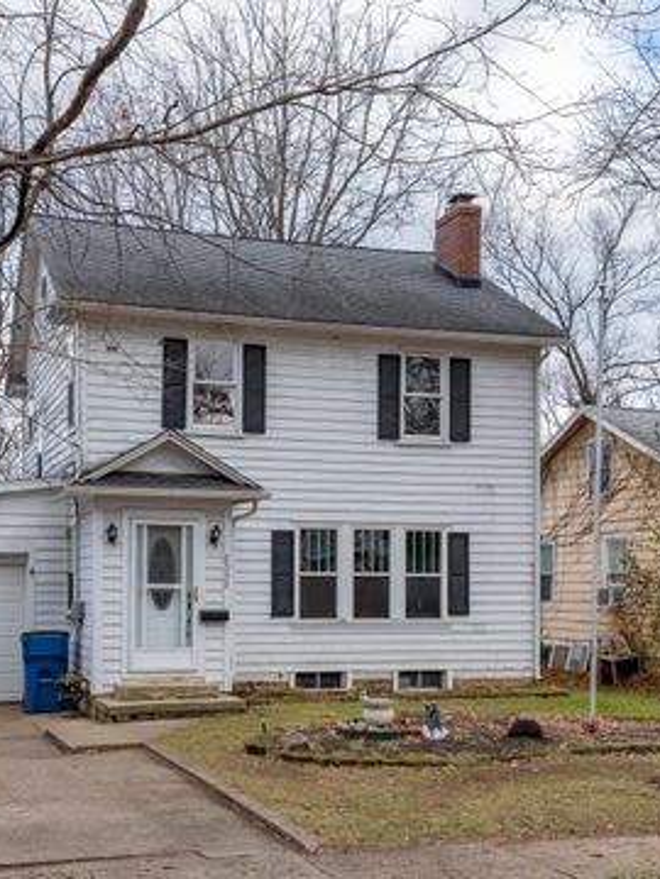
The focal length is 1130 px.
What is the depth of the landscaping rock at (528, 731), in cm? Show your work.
Edges: (506, 731), (544, 733)
True span ≈ 38.8 cm
Span in the image = √((544 − 506)² + (733 − 731)²) = 38 px
Distance = focal length × true span ÷ span in the image = 1130 × 38.8 ÷ 38 = 1153.8 cm
